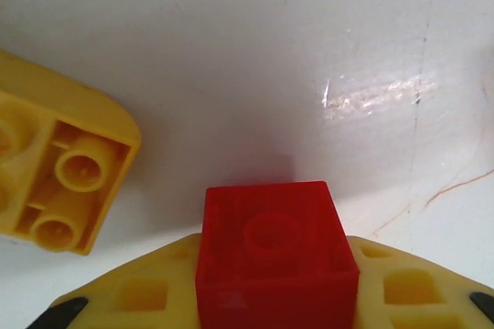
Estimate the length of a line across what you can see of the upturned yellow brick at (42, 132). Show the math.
Actual size ≈ 3.5 cm
Endpoints: (1, 233), (65, 77)
Apparent size = √((65 - 1)² + (233 - 77)²) = 169 px
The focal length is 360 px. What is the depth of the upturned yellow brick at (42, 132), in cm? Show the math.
Distance = focal length · actual size / apparent size = 360 · 3.5 / 169 = 7.5 cm
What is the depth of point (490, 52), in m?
0.101
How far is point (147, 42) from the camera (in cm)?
8.4
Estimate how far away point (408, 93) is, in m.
0.102
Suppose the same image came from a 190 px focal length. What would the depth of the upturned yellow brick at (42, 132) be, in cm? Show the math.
Distance = focal length · actual size / apparent size = 190 · 3.5 / 169 = 3.9 cm
